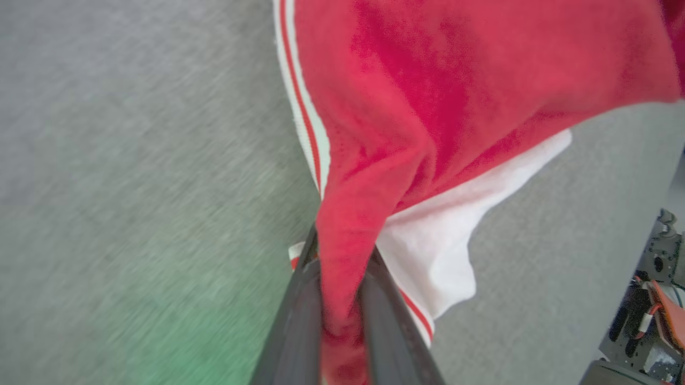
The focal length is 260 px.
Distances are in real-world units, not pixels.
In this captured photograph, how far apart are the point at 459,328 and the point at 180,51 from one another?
154 mm

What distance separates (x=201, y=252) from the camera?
89 millimetres

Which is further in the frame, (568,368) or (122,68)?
(568,368)

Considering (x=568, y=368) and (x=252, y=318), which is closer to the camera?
(x=252, y=318)

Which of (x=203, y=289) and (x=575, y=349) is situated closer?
(x=203, y=289)

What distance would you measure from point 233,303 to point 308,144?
0.062 meters

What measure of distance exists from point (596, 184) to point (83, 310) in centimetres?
22.1

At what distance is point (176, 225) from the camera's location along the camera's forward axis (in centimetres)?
8.9

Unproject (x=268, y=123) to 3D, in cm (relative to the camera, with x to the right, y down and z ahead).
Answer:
(-2.7, -2.3, 9.6)

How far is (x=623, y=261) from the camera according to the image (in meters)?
0.127

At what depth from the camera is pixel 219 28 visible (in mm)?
98

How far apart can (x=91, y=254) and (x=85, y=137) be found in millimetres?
41

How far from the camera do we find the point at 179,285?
8.7cm

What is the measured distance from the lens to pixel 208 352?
0.287 feet

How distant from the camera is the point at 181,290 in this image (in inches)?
3.44

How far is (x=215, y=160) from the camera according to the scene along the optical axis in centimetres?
9.2

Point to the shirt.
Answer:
[455,80]

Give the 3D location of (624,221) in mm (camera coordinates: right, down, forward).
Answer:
(147, 19, 129)
